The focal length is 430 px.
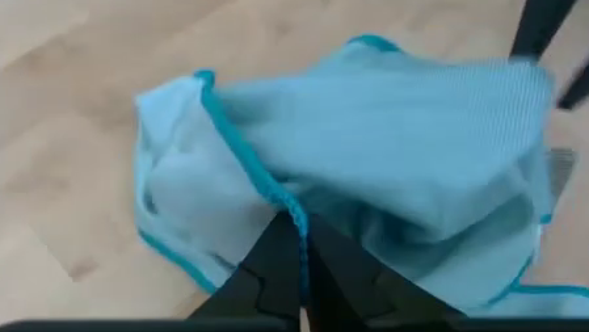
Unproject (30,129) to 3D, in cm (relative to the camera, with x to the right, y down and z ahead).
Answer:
(-16.1, -2.2, 24.5)

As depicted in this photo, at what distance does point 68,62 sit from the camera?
266 mm

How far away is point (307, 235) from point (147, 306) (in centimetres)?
17.1

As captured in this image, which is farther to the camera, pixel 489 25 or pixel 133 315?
pixel 489 25

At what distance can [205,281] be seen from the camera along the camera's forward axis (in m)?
0.23

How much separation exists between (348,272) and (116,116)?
0.754 ft

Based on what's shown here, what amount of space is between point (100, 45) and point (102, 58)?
11 millimetres

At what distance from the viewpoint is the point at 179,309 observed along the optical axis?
23.1 cm

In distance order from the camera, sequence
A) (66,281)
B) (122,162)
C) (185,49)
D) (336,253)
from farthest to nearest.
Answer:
(185,49) → (122,162) → (66,281) → (336,253)

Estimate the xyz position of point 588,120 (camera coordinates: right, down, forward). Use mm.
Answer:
(239, -38, 363)

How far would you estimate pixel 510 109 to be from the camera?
0.17m

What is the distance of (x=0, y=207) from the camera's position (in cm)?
22.5

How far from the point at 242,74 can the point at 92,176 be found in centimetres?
12.1

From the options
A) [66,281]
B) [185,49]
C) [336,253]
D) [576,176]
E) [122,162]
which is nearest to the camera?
[336,253]

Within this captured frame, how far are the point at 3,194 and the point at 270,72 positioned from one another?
186 mm

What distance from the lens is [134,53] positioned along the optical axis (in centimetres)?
28.1

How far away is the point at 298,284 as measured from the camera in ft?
0.23

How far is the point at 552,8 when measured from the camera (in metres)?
0.17

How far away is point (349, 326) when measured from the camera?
2.58 inches

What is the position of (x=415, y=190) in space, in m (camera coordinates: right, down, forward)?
(0.043, 0.009, 0.157)

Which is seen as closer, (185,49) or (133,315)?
(133,315)

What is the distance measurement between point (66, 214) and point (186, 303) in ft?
0.28
